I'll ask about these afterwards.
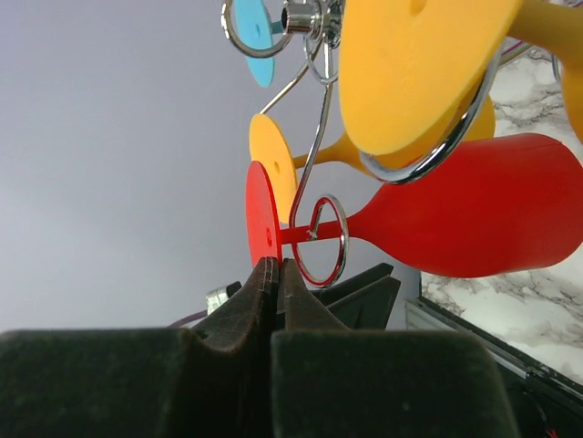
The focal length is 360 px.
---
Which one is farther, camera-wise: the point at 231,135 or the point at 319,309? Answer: the point at 231,135
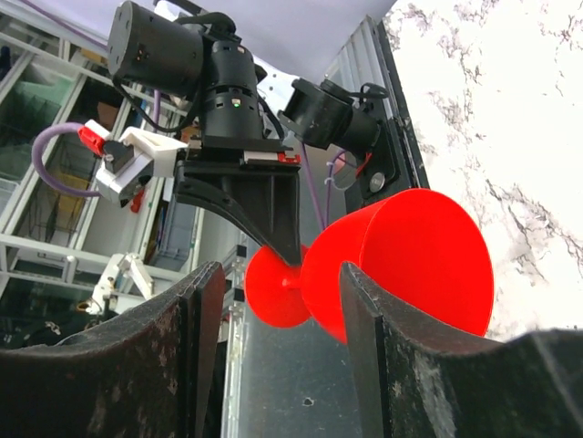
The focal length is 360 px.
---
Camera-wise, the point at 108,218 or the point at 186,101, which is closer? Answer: The point at 186,101.
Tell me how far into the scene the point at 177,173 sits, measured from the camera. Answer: Estimated at 28.3cm.
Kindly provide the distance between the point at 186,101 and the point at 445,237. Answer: Roughly 25.9cm in a straight line.
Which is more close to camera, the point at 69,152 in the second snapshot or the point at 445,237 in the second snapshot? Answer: The nearer one is the point at 445,237 in the second snapshot.
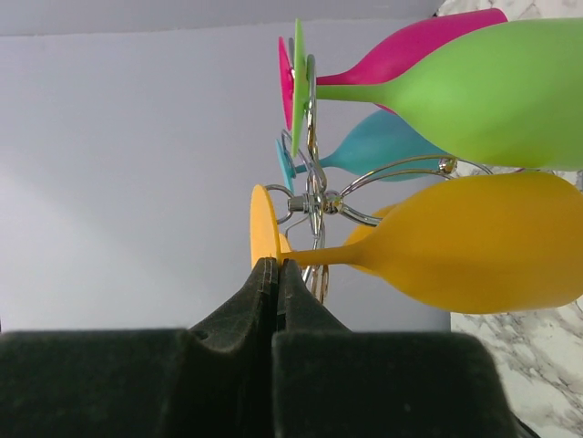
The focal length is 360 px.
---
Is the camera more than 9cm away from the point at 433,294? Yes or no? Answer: Yes.
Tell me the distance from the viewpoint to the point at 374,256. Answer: Somewhere near 18.0cm.
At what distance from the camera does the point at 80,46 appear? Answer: Maybe 68.8cm.
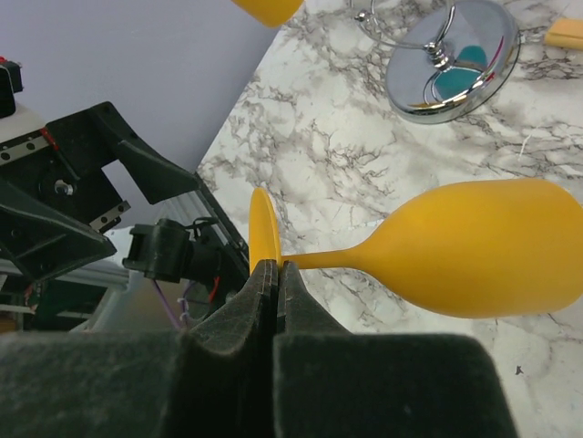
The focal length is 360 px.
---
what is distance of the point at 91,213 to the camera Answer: Close to 30.8cm.
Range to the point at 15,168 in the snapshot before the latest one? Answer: Close to 68.5cm.
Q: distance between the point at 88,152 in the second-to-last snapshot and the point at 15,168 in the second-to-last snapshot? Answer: Looks like 14.1cm.
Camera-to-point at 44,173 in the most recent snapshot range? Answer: Roughly 28.4cm from the viewpoint.
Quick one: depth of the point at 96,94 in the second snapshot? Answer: 242.0cm or so.
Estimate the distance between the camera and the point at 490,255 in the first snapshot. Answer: It's roughly 17.7cm from the lens.
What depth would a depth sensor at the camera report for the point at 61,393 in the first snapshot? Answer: 3.0cm from the camera.
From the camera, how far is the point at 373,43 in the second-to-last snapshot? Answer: I'd estimate 73.7cm.
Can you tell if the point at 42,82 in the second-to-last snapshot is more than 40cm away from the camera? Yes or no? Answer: Yes.
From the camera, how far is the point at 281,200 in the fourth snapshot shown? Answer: The camera is 55.1cm from the point at 281,200 in the fourth snapshot shown.
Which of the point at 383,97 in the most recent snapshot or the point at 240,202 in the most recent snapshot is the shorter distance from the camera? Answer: It looks like the point at 383,97 in the most recent snapshot is nearer.
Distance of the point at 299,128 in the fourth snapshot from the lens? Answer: The camera is 57.0cm from the point at 299,128 in the fourth snapshot.
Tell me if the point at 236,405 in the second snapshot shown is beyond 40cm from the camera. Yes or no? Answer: Yes.
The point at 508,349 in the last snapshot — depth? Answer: I'd say 29.7cm.
